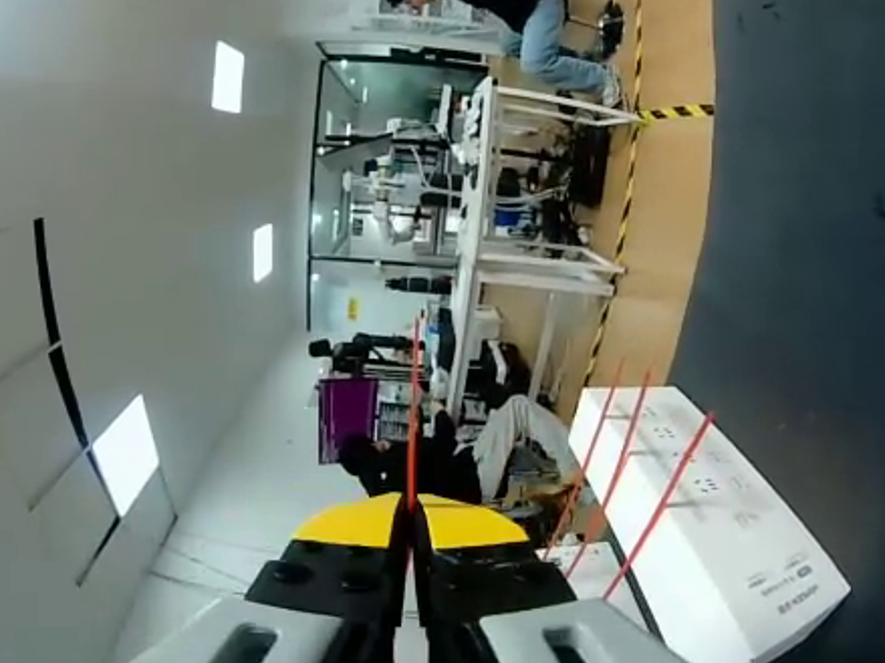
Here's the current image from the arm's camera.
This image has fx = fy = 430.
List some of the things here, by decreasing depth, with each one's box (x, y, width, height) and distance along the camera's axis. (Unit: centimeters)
- white box: [474, 306, 28, 35], 402.5 cm
- white metal frame: [496, 87, 145, 40], 195.5 cm
- white table: [448, 77, 191, 344], 175.8 cm

